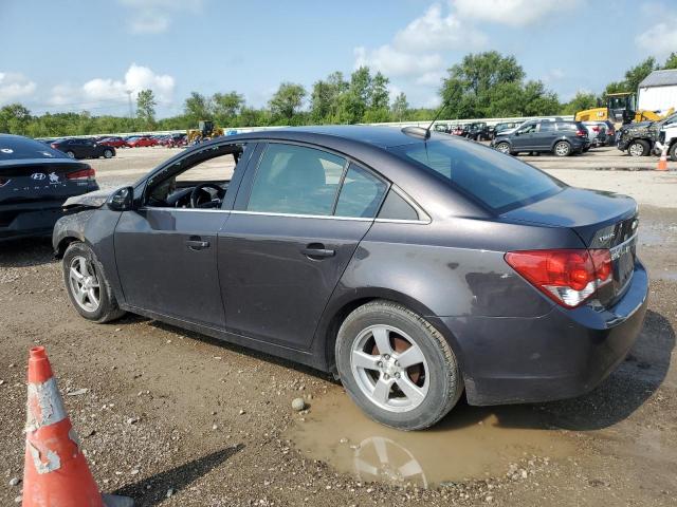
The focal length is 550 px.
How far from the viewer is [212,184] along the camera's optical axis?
502 cm

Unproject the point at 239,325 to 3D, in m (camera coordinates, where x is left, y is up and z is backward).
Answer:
(0.65, -0.48, -3.62)

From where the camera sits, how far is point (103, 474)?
2777 mm

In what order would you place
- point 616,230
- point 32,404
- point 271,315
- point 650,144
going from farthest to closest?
point 650,144 → point 271,315 → point 616,230 → point 32,404

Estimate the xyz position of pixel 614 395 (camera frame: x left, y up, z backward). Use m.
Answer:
(-1.68, -0.87, -3.36)

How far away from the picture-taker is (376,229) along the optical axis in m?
2.96

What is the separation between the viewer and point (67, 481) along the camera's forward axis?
2.36 meters

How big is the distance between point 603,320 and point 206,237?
2389 millimetres

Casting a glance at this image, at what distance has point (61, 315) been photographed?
17.2 feet

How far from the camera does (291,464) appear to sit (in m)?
2.83

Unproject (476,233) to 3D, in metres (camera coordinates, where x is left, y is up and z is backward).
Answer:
(-0.67, 0.09, -2.67)

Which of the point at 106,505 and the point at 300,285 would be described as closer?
the point at 106,505

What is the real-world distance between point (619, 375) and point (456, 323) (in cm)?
162

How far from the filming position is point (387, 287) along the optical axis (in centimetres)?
282

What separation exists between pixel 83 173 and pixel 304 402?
579 centimetres

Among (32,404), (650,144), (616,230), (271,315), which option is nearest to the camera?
(32,404)

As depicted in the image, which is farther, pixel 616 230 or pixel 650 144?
pixel 650 144

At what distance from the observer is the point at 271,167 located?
11.6 ft

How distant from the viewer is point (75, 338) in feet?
15.2

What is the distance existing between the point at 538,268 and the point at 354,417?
1.42 meters

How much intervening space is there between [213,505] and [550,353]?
1.71 metres

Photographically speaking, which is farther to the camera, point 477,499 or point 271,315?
point 271,315

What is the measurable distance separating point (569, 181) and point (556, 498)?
1397 centimetres
